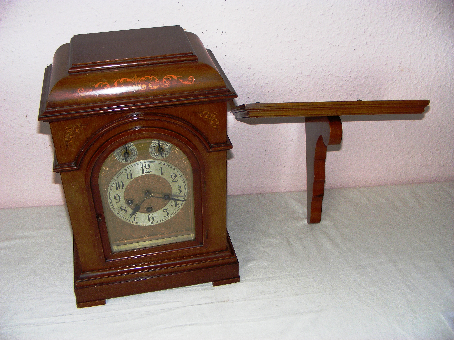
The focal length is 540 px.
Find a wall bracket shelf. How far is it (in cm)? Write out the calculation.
Pixel: (320, 131)
Edges: (235, 118), (427, 104)
Size in the image = √((427 − 235)² + (118 − 104)²) = 193 px
Actual size ≈ 37.0 cm
Depth = focal length × actual size / size in the image = 540 × 37.0 / 193 = 103.5 cm
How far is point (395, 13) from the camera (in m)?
1.144
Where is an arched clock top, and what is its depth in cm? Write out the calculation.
Pixel: (130, 74)
Edges: (43, 82), (218, 65)
Size in the image = √((218 − 43)² + (82 − 65)²) = 176 px
Actual size ≈ 27.6 cm
Depth = focal length × actual size / size in the image = 540 × 27.6 / 176 = 84.7 cm
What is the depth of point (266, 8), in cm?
109.8
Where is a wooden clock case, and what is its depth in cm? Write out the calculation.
Pixel: (122, 114)
Edges: (126, 30), (154, 288)
Size in the image = √((154 − 126)² + (288 − 30)²) = 260 px
Actual size ≈ 42.5 cm
Depth = focal length × actual size / size in the image = 540 × 42.5 / 260 = 88.3 cm
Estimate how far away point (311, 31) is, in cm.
113.3
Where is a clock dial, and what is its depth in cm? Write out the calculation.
Pixel: (147, 195)
Edges: (146, 139), (147, 246)
Size in the image = √((147 − 146)² + (246 − 139)²) = 107 px
Actual size ≈ 18.5 cm
Depth = focal length × actual size / size in the image = 540 × 18.5 / 107 = 93.4 cm
